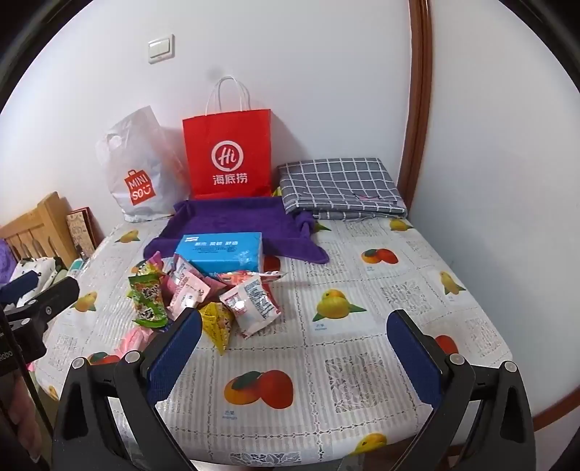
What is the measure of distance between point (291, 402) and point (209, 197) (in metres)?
0.552

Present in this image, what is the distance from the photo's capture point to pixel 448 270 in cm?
39.9

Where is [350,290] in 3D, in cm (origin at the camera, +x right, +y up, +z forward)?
(9.5, -7.4, 36.7)

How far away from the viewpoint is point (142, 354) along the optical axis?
6.2cm

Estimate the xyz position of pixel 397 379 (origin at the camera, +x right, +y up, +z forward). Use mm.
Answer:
(133, -173, 230)

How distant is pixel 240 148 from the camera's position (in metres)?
0.521

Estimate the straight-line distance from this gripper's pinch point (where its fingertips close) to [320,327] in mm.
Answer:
196

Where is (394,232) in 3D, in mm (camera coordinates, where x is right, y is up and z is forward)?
(253, 36, 526)

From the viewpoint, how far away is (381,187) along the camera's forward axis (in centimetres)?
62.7

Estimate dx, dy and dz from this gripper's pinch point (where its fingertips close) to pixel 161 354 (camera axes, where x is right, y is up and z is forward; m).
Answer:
(-0.050, -0.004, -0.064)

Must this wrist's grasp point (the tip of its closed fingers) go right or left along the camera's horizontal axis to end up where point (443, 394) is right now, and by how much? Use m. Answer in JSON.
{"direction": "right", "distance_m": 0.048}

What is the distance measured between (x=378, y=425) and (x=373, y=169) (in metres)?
0.676

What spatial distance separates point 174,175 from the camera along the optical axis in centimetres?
54.0

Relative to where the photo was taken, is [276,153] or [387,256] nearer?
[387,256]

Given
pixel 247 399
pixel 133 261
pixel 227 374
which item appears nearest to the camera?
pixel 247 399

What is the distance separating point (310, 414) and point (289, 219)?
0.437 metres

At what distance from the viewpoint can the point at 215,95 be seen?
508 millimetres

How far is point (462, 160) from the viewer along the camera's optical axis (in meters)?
0.452

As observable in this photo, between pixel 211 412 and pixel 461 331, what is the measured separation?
1.247 feet

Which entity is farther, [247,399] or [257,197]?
[257,197]

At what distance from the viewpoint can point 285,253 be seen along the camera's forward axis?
17.19 inches

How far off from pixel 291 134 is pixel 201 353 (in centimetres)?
61.5

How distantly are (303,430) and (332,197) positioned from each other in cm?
50.8

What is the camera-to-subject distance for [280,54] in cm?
45.6

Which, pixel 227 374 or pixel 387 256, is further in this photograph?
pixel 387 256

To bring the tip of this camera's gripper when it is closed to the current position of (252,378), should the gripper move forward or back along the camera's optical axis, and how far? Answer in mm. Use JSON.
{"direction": "forward", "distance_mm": 109}

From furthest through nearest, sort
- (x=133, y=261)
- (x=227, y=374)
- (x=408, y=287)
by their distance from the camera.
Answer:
(x=133, y=261) → (x=408, y=287) → (x=227, y=374)
